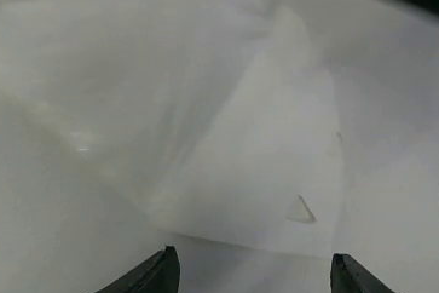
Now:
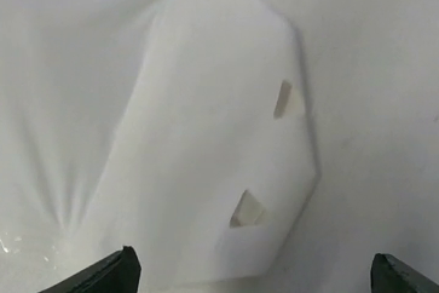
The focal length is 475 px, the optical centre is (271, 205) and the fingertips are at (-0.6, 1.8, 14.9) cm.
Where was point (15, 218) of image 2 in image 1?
[131, 153]
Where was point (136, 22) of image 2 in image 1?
[247, 45]
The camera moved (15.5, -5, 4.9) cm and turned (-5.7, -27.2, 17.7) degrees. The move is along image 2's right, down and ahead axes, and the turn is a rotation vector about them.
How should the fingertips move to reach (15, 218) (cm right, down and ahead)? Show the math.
In image 1: (131, 153)
Lens distortion: small
Corrected for the turn = (131, 153) rotated by (5.7, 27.2, -17.7) degrees = (341, 117)
Shift in x = 341 - 15 = 326 px
Pixels from centre = 341 - 271 = 70 px
Depth = (focal length * move right - pixels from centre * move ahead) / shift = (475 * 15.5 - 70 * 4.9) / 326 = (7362.5 - 343) / 326 = 7019.5 / 326 = 21.5 cm
Right of the camera = (x - centre x) * depth / focal length = (15 - 271) * 21.5 / 475 = -11.6 cm
Down from the camera = (y - centre y) * depth / focal length = (218 - 205) * 21.5 / 475 = 0.6 cm
From the fingertips = (right, down, depth) - fingertips = (-11.6, 0.6, 21.5) - (-0.6, 1.8, 14.9) = (-11.0, -1.2, 6.6) cm
Between the fingers? no
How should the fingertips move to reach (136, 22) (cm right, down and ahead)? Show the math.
In image 1: (247, 45)
Lens distortion: small
Corrected for the turn = (247, 45) rotated by (5.7, 27.2, -17.7) degrees = (421, -43)
Shift in x = 421 - 136 = 285 px
Pixels from centre = 421 - 271 = 150 px
Depth = (focal length * move right - pixels from centre * move ahead) / shift = (475 * 15.5 - 150 * 4.9) / 285 = (7362.5 - 735) / 285 = 6627.5 / 285 = 23.3 cm
Right of the camera = (x - centre x) * depth / focal length = (136 - 271) * 23.3 / 475 = -6.6 cm
Down from the camera = (y - centre y) * depth / focal length = (22 - 205) * 23.3 / 475 = -9.0 cm
From the fingertips = (right, down, depth) - fingertips = (-6.6, -9.0, 23.3) - (-0.6, 1.8, 14.9) = (-6.0, -10.8, 8.4) cm
Between the fingers? no
